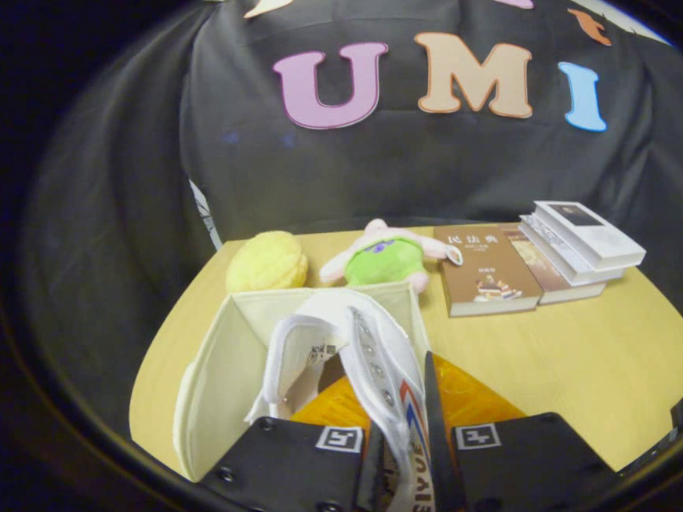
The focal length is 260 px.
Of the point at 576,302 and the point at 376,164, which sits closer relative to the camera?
the point at 576,302

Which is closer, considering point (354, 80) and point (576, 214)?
point (576, 214)

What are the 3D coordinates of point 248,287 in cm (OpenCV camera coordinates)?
(-16.5, 6.0, 43.0)

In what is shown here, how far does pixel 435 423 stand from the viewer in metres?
0.067

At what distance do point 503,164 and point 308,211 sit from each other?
0.625 metres

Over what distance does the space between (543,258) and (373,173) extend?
524mm

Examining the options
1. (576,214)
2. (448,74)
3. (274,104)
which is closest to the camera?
(576,214)

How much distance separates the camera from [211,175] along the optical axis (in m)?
0.749

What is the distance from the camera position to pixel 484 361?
29.5 cm

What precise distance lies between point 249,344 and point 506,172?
31.50 inches

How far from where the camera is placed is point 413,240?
410mm

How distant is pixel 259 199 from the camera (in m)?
0.800

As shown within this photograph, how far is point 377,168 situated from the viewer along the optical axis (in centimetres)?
69.9

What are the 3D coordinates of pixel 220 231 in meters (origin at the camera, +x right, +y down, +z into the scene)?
(-0.461, -0.102, 0.889)

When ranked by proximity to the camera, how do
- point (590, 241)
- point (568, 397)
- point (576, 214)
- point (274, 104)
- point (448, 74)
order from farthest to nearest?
point (274, 104)
point (448, 74)
point (576, 214)
point (590, 241)
point (568, 397)

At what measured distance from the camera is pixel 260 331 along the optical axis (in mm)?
284

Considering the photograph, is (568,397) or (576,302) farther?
(576,302)

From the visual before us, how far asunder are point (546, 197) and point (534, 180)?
8.4 centimetres

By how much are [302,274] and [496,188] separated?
63.2 cm

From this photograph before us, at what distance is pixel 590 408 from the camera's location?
0.157 m

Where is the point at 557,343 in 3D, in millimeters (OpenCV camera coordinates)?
(329, 163, 277)

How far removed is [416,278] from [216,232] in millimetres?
781

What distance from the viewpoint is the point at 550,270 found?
0.376 metres
